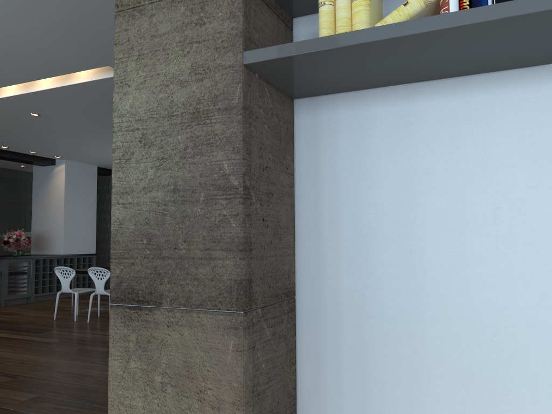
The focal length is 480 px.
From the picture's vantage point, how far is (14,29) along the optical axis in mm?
4029

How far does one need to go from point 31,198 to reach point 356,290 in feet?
40.6

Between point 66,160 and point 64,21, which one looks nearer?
point 64,21

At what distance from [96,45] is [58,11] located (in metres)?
0.64

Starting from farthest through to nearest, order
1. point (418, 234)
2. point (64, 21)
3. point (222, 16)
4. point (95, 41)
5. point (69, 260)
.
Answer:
point (69, 260) → point (95, 41) → point (64, 21) → point (418, 234) → point (222, 16)

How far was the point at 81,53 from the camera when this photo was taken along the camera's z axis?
4.55 metres

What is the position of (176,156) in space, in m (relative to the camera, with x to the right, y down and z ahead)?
(-0.32, -0.16, 1.52)

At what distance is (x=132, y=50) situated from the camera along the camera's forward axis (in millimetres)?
1621

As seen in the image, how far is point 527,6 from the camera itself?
44.6 inches

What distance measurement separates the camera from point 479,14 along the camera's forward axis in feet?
3.86

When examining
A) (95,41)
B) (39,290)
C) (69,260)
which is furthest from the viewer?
(69,260)

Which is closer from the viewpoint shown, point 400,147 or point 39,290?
point 400,147

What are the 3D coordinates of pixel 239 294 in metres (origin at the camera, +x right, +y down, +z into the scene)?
(-0.11, 0.26, 1.40)

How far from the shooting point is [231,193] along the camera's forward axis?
1.43 meters

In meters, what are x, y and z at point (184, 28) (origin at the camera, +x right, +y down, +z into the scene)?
(-0.30, -0.57, 1.54)

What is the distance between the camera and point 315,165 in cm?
176

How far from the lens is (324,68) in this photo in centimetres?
149

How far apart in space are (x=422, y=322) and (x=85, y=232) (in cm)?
1046

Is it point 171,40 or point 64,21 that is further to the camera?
point 64,21

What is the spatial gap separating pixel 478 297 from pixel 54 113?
6554mm

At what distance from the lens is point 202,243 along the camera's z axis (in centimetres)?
146

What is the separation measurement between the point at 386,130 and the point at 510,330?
0.75 m

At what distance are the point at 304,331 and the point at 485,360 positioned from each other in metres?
0.60
